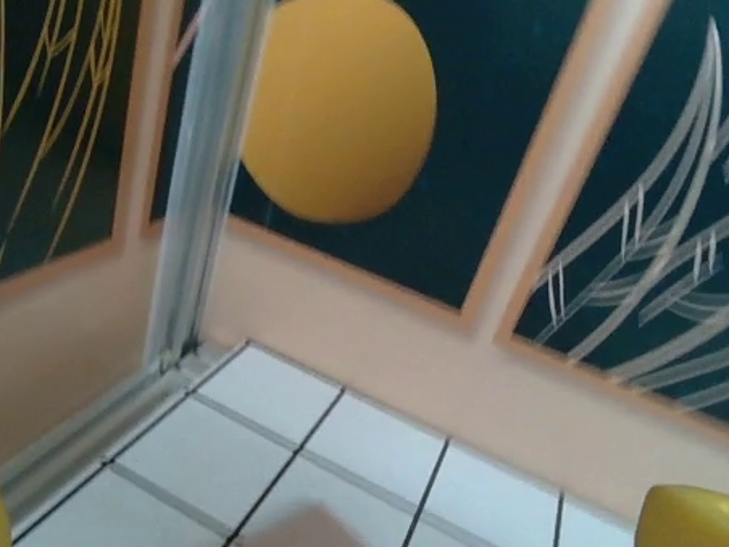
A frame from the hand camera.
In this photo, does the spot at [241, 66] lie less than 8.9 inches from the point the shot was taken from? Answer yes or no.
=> no
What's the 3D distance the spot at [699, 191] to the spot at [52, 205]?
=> They're about 16.5 inches apart.
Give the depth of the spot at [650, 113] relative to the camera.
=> About 16.8 inches from the camera.
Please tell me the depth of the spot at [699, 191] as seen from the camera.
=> Depth: 17.0 inches.
